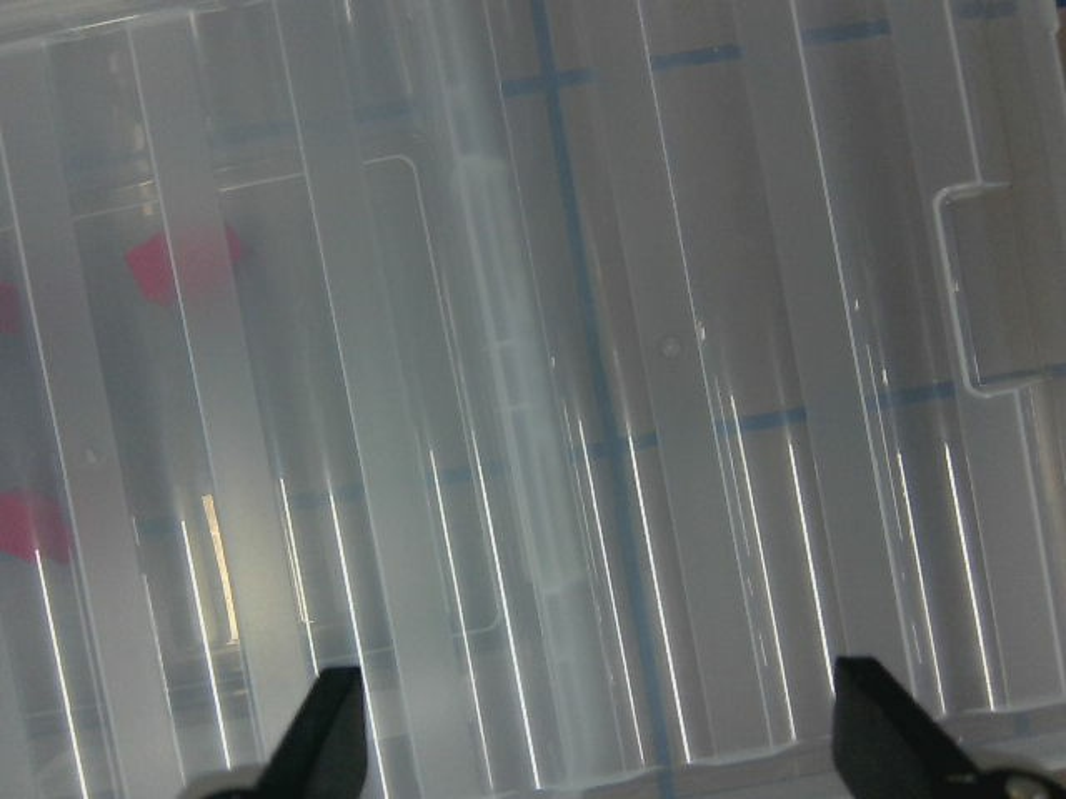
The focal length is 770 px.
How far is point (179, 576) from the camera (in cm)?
49.6
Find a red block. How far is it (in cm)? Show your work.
Location: (30, 516)
Edge pixels: (35, 495), (35, 551)
Size in pixels = 551 - 495 = 56 px
Real size ≈ 3.7 cm
Depth = focal length · real size / size in pixels = 770 · 3.7 / 56 = 50.9 cm
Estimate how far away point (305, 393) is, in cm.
49.6
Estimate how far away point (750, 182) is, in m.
0.502
